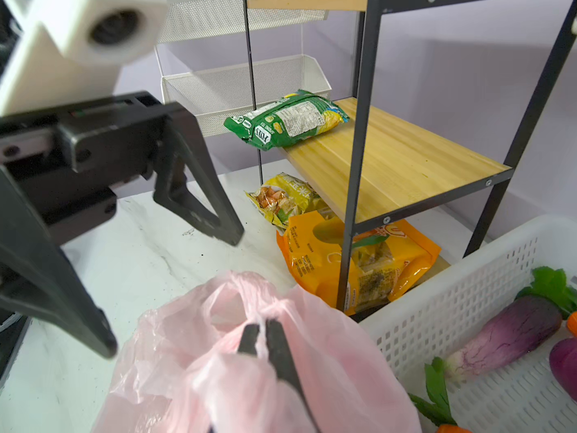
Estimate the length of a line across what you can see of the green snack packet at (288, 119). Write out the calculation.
True span: about 14.7 cm
Edges: (241, 138), (333, 103)
Span in pixels = sqrt((333 - 241)^2 + (138 - 103)^2) = 98 px
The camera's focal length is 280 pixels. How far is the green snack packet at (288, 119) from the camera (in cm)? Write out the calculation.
Depth = focal length * true span / span in pixels = 280 * 14.7 / 98 = 42.0 cm
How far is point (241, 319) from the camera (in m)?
0.117
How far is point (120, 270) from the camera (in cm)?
47.0
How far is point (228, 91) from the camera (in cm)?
62.1
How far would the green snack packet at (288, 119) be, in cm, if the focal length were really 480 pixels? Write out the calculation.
Depth = focal length * true span / span in pixels = 480 * 14.7 / 98 = 72.0 cm
